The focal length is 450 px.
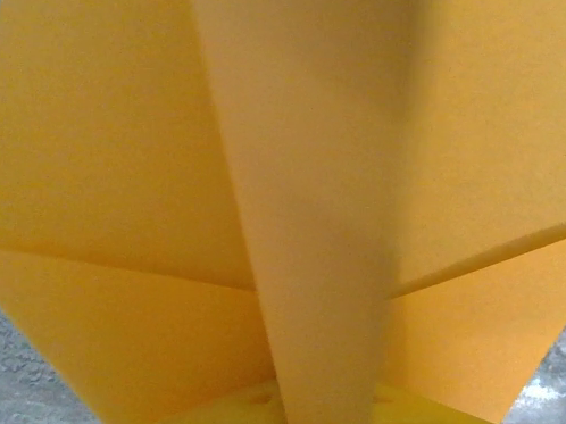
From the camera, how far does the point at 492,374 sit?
84 millimetres

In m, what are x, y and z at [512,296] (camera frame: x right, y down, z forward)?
(0.041, 0.015, 0.077)

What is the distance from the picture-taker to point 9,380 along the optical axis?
0.097m

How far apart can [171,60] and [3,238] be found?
0.041m

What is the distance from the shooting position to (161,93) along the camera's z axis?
7.4 cm

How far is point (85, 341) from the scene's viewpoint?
0.083 meters

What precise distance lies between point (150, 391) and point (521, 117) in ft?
0.275

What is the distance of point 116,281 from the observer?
0.078 metres

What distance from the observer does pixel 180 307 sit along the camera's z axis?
0.261ft

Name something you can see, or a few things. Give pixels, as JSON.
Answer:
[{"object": "orange-yellow creased paper plane", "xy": [304, 185]}]

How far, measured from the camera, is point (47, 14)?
74 millimetres

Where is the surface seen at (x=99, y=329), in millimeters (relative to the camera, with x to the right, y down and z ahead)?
(-33, 21, 82)

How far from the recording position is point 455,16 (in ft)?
0.227

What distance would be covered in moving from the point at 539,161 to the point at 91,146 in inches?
2.93

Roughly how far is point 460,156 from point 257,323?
4.5cm
